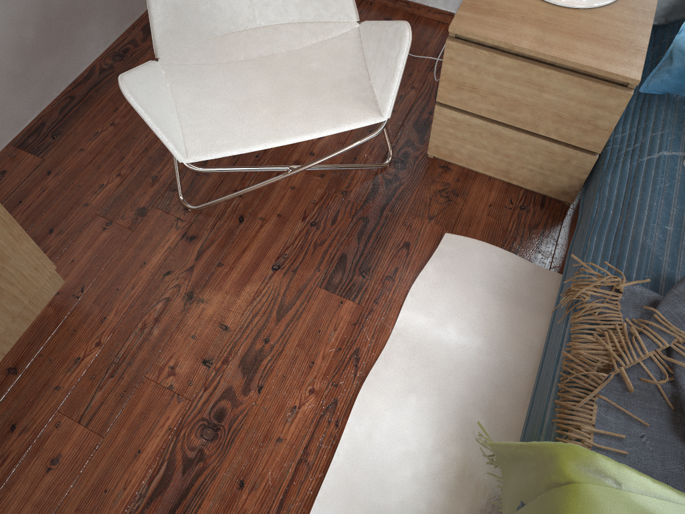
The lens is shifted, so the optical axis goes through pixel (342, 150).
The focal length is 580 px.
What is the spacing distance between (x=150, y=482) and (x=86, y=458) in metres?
0.16

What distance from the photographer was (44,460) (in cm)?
127

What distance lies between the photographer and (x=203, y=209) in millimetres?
1665

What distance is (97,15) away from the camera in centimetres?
199

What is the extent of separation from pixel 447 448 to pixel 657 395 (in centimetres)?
45

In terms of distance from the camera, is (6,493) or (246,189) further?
(246,189)

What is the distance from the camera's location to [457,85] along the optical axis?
148cm

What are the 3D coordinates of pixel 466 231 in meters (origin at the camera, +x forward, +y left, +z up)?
(1.61, -0.34, -0.22)

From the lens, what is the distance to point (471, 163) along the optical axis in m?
1.68

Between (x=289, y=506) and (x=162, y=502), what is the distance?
0.27 m

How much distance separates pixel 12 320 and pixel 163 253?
0.42 meters

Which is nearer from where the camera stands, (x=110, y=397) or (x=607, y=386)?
(x=607, y=386)

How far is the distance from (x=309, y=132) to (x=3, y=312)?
75 cm

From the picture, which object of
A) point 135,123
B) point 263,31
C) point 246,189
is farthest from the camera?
point 135,123

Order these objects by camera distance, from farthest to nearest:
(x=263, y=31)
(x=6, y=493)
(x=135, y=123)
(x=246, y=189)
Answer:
(x=135, y=123) → (x=263, y=31) → (x=246, y=189) → (x=6, y=493)

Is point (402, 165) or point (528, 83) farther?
point (402, 165)

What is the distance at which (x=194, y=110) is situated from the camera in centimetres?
147

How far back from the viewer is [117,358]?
1.41 m

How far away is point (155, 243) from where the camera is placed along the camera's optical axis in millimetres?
1597

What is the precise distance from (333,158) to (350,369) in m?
0.63

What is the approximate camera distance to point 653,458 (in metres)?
0.99

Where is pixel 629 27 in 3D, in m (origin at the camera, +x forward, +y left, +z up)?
(1.34, -0.66, 0.28)

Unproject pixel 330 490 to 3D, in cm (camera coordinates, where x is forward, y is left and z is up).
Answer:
(121, 2, -71)
